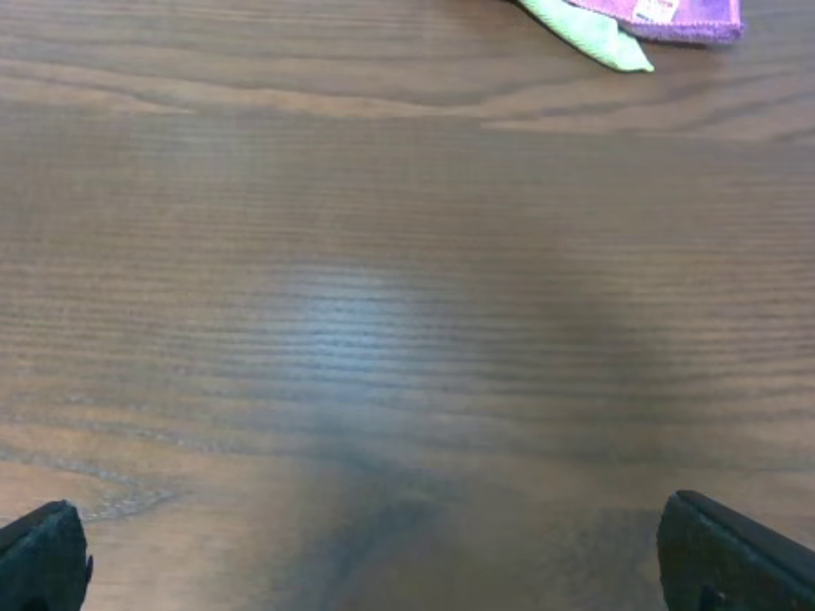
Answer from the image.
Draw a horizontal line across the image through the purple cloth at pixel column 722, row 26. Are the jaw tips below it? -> yes
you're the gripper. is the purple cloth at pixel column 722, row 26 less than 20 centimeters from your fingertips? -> no
